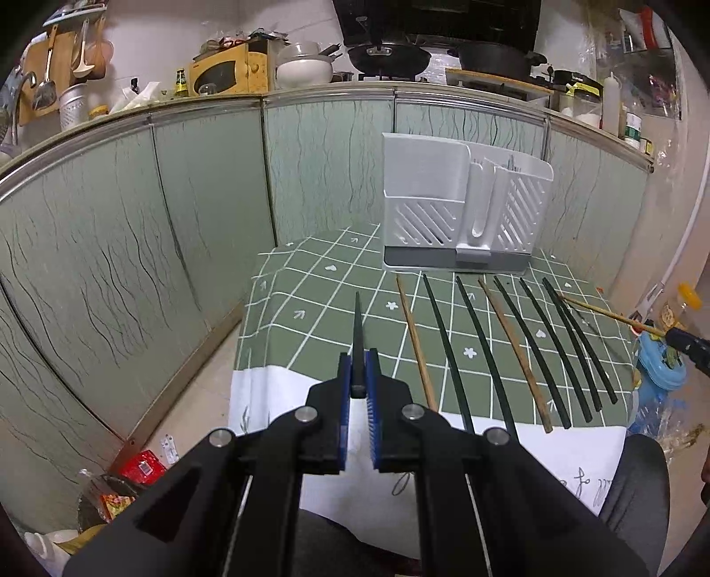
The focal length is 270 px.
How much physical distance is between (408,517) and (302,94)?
972 millimetres

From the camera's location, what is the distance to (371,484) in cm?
16.3

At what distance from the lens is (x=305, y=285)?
1.145ft

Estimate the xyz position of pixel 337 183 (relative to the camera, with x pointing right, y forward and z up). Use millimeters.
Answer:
(-60, 832, 361)

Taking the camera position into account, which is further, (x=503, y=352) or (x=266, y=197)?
(x=266, y=197)

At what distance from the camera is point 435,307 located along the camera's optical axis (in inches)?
12.44

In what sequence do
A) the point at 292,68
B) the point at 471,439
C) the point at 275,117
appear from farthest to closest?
the point at 275,117, the point at 292,68, the point at 471,439

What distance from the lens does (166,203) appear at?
0.519 metres

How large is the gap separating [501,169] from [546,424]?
295 mm

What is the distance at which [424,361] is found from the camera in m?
0.254

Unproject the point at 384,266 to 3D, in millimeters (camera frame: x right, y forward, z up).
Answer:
(40, 383, 42)

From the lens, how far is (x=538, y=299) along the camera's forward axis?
0.332 m

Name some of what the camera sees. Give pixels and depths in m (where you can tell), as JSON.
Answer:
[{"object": "green checked table", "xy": [310, 302], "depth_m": 0.326}, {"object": "black chopstick", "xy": [356, 337]}, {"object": "white slotted utensil holder", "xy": [461, 208], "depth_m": 0.321}]

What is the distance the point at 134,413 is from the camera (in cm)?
47.9

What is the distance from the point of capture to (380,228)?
501 mm

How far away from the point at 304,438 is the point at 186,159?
734mm

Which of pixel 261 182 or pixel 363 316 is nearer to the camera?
pixel 363 316

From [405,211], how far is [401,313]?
12.8 cm
